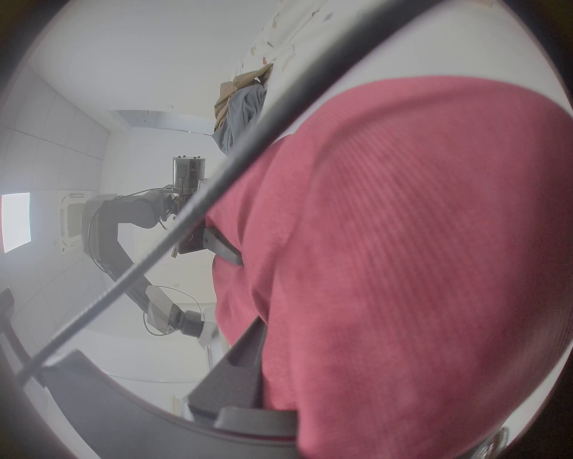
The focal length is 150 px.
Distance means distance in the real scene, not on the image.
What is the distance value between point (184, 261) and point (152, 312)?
2.563 metres

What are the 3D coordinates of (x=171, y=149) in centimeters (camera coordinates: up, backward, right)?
(164.2, -248.4, -233.7)

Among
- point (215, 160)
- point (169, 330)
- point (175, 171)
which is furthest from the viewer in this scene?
point (215, 160)

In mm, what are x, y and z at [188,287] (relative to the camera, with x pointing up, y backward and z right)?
(-1061, -2469, -1794)

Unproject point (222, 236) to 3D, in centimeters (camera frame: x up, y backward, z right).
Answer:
(-0.8, -18.4, -7.9)

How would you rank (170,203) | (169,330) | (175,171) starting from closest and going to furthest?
1. (175,171)
2. (170,203)
3. (169,330)

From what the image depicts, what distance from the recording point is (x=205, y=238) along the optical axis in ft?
0.640

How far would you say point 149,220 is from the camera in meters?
0.219

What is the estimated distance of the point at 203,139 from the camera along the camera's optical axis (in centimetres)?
274.1

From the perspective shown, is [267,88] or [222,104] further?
[222,104]

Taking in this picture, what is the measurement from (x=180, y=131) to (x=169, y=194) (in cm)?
363.0

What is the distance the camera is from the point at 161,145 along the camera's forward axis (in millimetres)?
2372

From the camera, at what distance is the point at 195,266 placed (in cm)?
254.5

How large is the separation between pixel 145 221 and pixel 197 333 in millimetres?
378

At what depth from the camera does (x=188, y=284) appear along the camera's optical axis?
246.8 centimetres

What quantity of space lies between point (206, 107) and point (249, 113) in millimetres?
1792

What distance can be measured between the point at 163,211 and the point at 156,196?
0.031 meters

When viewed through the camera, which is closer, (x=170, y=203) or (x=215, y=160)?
(x=170, y=203)

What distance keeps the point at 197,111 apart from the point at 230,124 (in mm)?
1911

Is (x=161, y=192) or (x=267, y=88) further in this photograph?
(x=267, y=88)

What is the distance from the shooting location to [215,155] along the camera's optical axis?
9.467ft

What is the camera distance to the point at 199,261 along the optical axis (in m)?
2.579

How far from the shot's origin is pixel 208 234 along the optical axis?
19.0 centimetres
